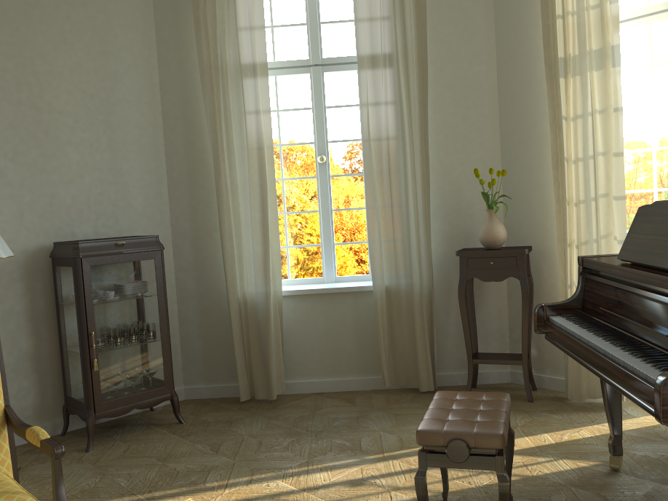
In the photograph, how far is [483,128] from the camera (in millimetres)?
5108

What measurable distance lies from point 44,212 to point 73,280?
0.69m

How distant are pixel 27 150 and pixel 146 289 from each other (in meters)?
1.28

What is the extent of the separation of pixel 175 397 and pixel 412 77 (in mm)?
2970

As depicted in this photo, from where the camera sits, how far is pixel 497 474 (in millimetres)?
2592

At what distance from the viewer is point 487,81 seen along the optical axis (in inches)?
200

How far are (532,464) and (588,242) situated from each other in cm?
166

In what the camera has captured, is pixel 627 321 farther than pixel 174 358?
No

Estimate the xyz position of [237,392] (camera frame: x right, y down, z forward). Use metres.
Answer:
(-0.79, 1.17, 5.32)

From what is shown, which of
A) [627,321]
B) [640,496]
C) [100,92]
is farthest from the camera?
[100,92]

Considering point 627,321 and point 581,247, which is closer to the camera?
point 627,321

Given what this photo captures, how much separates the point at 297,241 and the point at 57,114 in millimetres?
2099

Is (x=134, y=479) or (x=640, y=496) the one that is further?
(x=134, y=479)

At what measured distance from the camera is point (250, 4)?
16.1 ft

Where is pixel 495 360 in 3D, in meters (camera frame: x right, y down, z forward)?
(1.21, 0.82, 4.79)

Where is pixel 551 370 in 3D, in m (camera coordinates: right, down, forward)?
(1.67, 0.92, 4.95)

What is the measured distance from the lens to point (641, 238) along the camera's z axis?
2898 millimetres

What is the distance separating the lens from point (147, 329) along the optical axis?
455cm

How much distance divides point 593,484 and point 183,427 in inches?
108

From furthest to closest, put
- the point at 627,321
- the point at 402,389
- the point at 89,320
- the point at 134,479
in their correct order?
the point at 402,389, the point at 89,320, the point at 134,479, the point at 627,321

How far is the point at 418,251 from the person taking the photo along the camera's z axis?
500 centimetres

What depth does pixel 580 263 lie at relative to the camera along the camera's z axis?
342 cm

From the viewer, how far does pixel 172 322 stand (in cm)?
529
